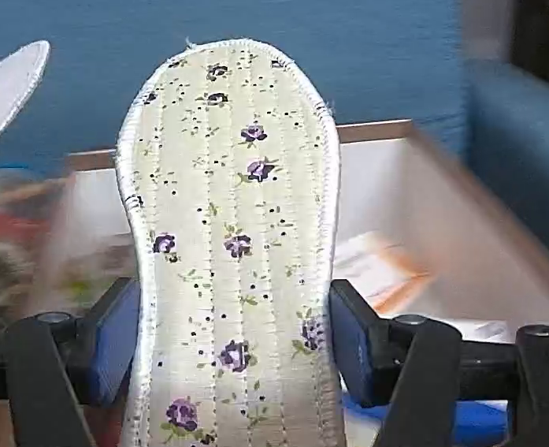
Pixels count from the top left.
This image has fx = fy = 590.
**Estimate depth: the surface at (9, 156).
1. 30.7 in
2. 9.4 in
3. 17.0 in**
3. 17.0 in

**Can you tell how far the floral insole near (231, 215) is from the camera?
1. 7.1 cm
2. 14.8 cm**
2. 14.8 cm

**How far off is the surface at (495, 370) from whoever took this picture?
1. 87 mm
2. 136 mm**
1. 87 mm

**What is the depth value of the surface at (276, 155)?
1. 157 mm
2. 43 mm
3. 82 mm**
1. 157 mm

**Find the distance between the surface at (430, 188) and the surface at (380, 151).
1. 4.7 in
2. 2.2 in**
2. 2.2 in

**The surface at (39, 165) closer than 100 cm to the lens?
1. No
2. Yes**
2. Yes

